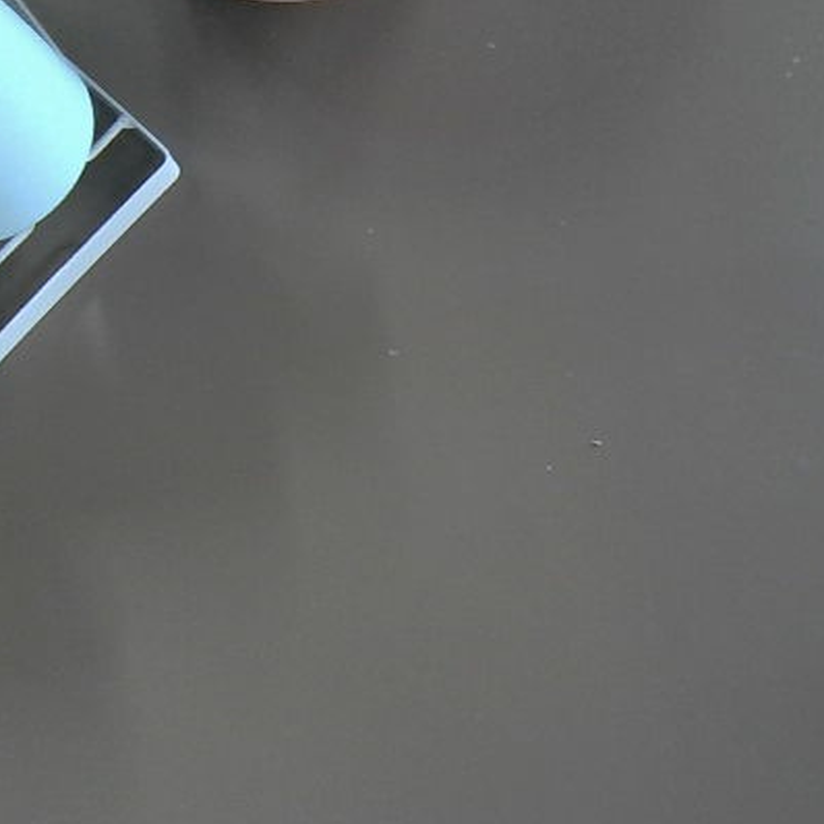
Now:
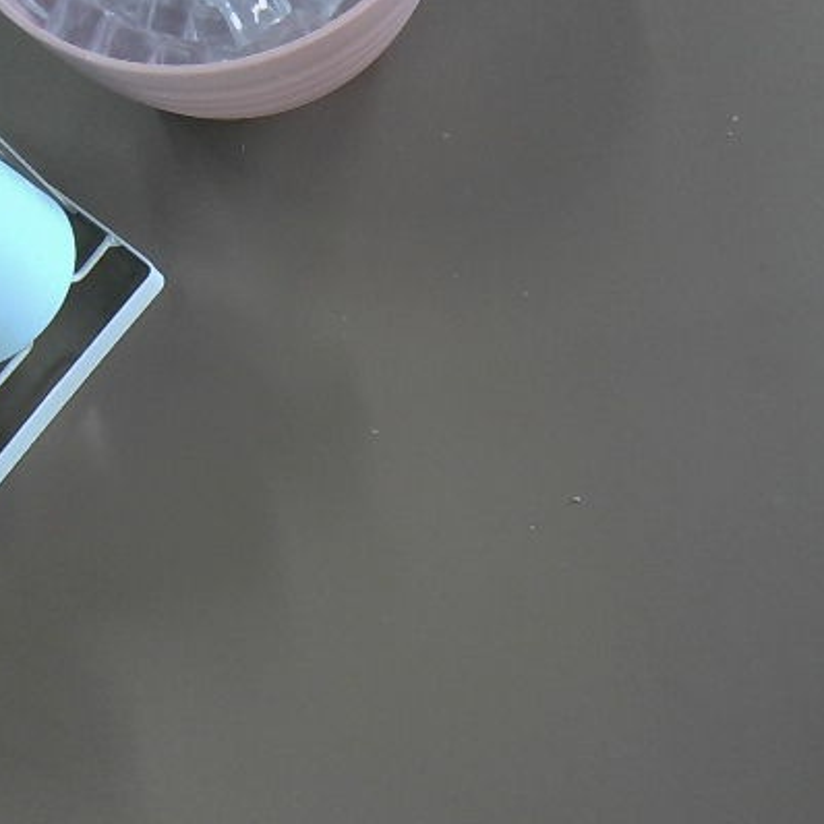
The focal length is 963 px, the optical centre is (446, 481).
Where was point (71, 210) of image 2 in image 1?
[86, 82]
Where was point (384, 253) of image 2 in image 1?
[416, 163]
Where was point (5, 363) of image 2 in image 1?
[4, 242]
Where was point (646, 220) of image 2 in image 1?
[697, 154]
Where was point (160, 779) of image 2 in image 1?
[142, 692]
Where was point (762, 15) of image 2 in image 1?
out of view
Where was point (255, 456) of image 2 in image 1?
[264, 366]
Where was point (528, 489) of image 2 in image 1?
[547, 426]
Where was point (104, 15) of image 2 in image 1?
out of view
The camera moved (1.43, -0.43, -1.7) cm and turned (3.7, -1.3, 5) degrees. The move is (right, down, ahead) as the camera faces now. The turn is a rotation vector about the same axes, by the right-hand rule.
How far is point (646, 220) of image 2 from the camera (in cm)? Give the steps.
In image 1: (697, 154)
Lens distortion: small
Without the rotation = (697, 154) rotated by (-3.7, 1.3, -5) degrees = (689, 199)
Shift in x = 689 - 646 = 43 px
Pixels from centre = 689 - 446 = 243 px
Depth = (focal length * move right - pixels from centre * move ahead) / shift = (963 * 1.43 - 243 * (-1.7)) / 43 = (1377.09 - (-413.1)) / 43 = 1790.19 / 43 = 41.6 cm
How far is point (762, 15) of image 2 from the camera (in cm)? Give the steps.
In image 1: out of view, so can't triangulate
Estimated depth ~ 43.3 cm
